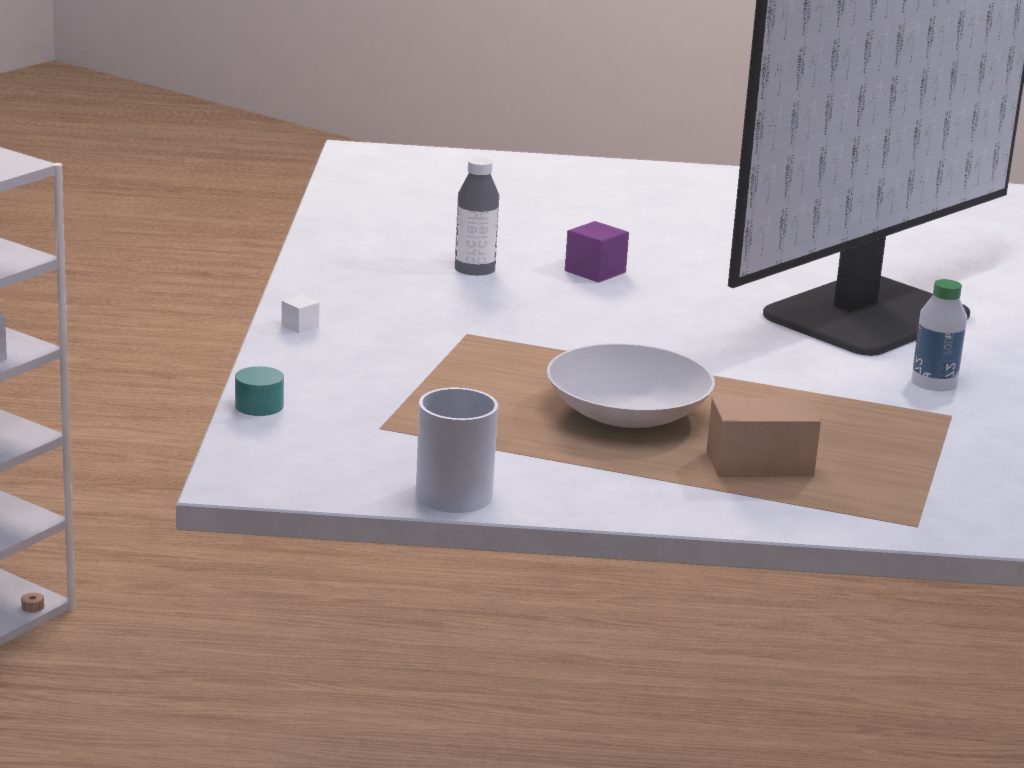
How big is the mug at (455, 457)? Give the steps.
True size ≈ 12.2 cm
Edge pixels: (452, 512), (459, 388)
Size in pixels = √((459 - 452)² + (512 - 388)²) = 124 px
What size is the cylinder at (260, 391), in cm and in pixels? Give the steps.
True size ≈ 4.9 cm
Edge pixels: (235, 391), (283, 391)
Size in pixels = 283 - 235 = 48 px
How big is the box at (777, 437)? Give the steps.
True size ≈ 10.9 cm
Edge pixels: (708, 437), (818, 437)
Size in pixels = 818 - 708 = 110 px
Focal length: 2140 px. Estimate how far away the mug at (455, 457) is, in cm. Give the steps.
Distance = focal length · true size / size in pixels = 2140 · 12.2 / 124 = 210.5 cm
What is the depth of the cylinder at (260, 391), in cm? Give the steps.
Distance = focal length · true size / size in pixels = 2140 · 4.9 / 48 = 218.5 cm
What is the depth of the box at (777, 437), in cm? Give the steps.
Distance = focal length · true size / size in pixels = 2140 · 10.9 / 110 = 212.1 cm
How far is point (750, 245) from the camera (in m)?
2.339
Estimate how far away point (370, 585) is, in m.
3.477
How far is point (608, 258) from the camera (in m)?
2.619
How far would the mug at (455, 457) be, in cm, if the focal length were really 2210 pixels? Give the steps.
Distance = focal length · true size / size in pixels = 2210 · 12.2 / 124 = 217.4 cm
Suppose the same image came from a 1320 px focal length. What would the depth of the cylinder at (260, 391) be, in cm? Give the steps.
Distance = focal length · true size / size in pixels = 1320 · 4.9 / 48 = 134.8 cm
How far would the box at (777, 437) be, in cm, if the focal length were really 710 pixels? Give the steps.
Distance = focal length · true size / size in pixels = 710 · 10.9 / 110 = 70.4 cm
